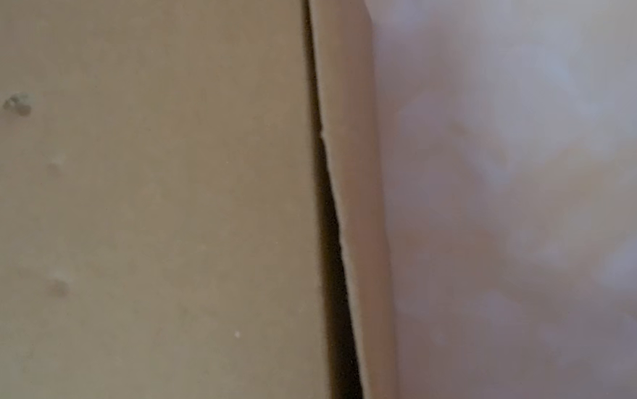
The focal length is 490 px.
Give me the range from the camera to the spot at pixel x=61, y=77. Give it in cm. ~11.0 cm
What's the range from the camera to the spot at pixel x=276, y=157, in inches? ~3.7 in
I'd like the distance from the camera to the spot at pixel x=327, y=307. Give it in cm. ~8.9 cm
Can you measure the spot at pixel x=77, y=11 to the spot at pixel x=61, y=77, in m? ~0.013 m
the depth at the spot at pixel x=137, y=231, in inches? ~4.0 in
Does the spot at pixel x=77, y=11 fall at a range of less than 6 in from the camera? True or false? true
